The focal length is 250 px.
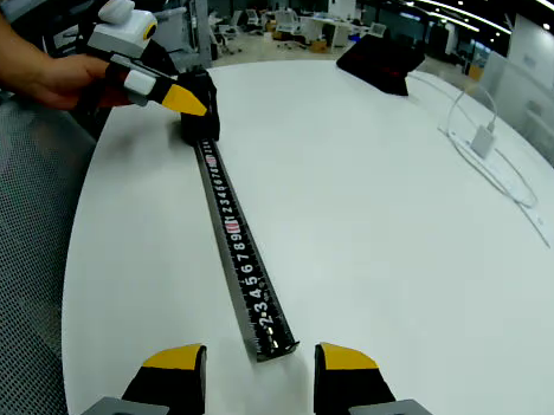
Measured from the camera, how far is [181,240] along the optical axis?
192 mm

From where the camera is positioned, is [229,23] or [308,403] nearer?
[308,403]

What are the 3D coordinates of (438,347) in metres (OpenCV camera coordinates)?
(0.122, 0.100, 0.136)

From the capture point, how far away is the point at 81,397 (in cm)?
9.1

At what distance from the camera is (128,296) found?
154mm

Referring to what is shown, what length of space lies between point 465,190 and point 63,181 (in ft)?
1.73

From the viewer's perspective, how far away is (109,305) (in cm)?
14.6

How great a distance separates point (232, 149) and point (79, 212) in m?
0.19

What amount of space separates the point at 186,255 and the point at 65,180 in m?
0.23

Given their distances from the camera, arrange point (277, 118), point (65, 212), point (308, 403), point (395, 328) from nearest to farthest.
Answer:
point (308, 403)
point (395, 328)
point (65, 212)
point (277, 118)

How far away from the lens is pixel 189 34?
3.573ft

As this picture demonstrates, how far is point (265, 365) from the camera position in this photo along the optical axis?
5.14 inches

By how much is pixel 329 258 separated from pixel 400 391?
11.5 centimetres

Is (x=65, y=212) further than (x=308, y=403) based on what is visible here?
Yes

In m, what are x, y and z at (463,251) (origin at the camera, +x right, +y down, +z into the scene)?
(0.186, 0.040, 0.196)

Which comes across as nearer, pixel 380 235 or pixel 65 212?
pixel 380 235

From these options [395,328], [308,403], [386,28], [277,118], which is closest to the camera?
[308,403]

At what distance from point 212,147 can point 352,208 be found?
16.5cm

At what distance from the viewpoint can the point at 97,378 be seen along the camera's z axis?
10.6 cm

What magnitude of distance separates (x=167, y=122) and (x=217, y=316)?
0.30 metres

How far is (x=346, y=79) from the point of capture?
0.51 meters

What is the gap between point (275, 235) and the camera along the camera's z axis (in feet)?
0.66

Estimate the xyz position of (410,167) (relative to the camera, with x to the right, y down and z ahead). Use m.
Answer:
(0.167, -0.052, 0.280)
